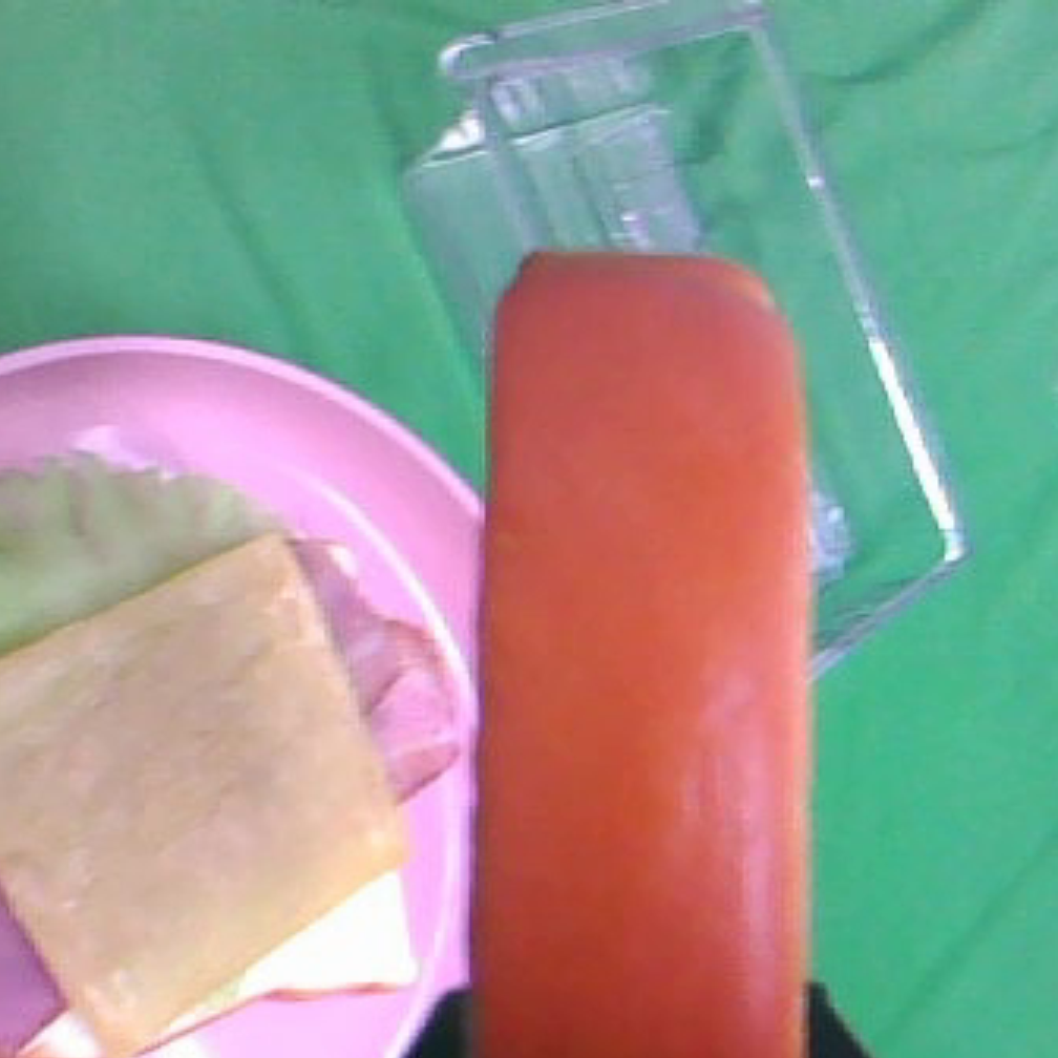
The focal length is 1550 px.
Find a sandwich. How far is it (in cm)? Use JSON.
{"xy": [80, 785], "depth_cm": 31.5}
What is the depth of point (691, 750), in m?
0.085
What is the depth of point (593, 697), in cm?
8.5
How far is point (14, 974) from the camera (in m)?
0.296
